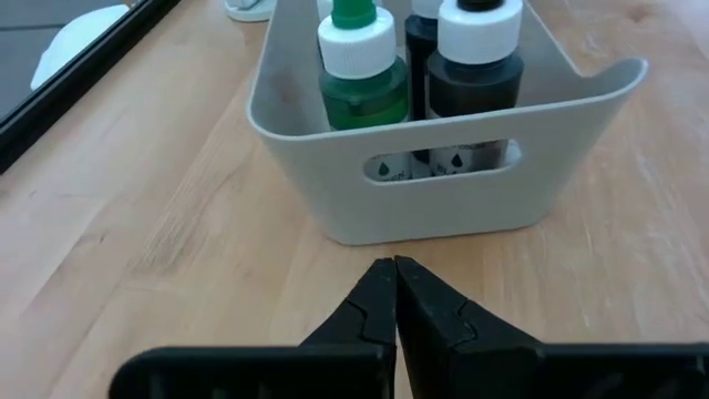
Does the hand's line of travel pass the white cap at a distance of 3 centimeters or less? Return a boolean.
false
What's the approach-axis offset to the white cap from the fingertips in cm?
4.3 centimeters
